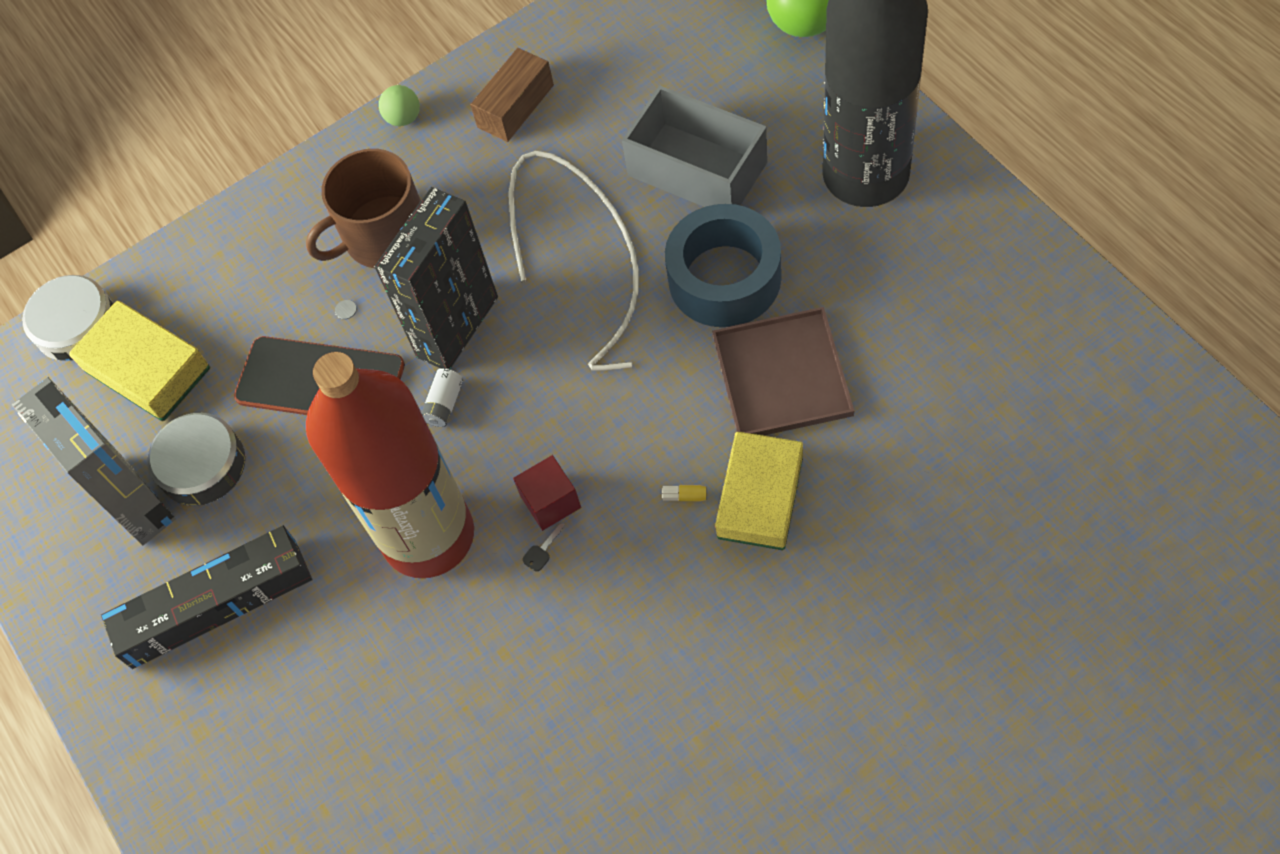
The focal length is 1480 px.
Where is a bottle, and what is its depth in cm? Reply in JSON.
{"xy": [388, 467], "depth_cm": 114.5}
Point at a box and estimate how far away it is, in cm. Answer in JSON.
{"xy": [206, 597], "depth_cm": 131.0}
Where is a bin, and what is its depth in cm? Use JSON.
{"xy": [695, 149], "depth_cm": 152.6}
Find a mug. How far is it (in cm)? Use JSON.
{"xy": [365, 197], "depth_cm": 152.5}
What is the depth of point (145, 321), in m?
1.452
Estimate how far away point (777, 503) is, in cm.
130.8
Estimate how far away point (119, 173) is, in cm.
263.3
